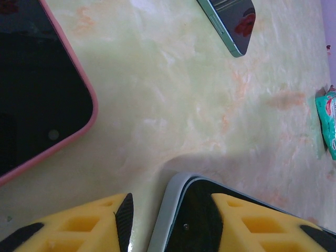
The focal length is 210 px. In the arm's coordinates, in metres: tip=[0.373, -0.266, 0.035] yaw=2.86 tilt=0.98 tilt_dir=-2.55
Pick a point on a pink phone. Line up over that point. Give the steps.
Pink phone: at (37, 94)
Spot straight below the gripper: (144, 186)
Gap right in the image ≈ -0.056 m
Gap up in the image ≈ 0.035 m
Image right, in the arm's axes = (cos(yaw), sin(yaw)) = (cos(2.86), sin(2.86)) = (-0.961, 0.278)
Image up, in the arm's axes = (-sin(yaw), cos(yaw)) = (-0.278, -0.961)
Move = gap right × image right + gap up × image up = -0.056 × (-0.961, 0.278) + 0.035 × (-0.278, -0.961) = (0.044, -0.049) m
Target = tip + move = (0.373, -0.266) + (0.044, -0.049) = (0.417, -0.315) m
Distance to move = √(0.044² + (-0.049)²) = 0.066 m
Lined up before moving (within 0.02 m)? 0.066 ≥ 0.02, so no
